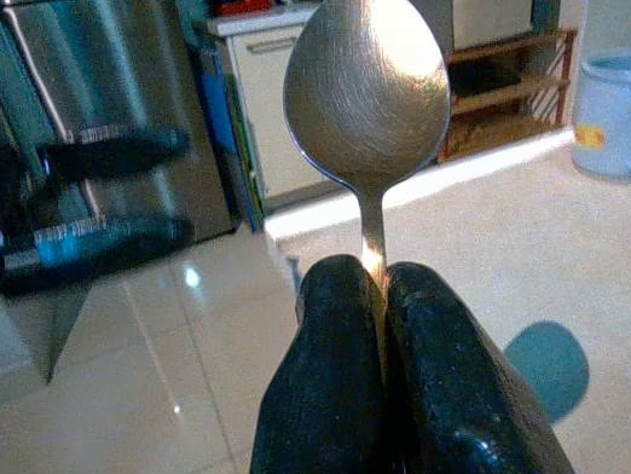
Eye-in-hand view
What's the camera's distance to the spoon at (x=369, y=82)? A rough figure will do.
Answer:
5 inches
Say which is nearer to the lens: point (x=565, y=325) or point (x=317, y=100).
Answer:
Point (x=317, y=100)
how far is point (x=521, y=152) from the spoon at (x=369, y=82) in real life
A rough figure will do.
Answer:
14 inches
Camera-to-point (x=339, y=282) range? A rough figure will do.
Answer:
3 inches
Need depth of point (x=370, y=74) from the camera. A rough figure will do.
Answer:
5 inches
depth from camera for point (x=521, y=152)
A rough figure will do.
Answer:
17 inches
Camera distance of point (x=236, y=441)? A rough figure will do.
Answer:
41 inches
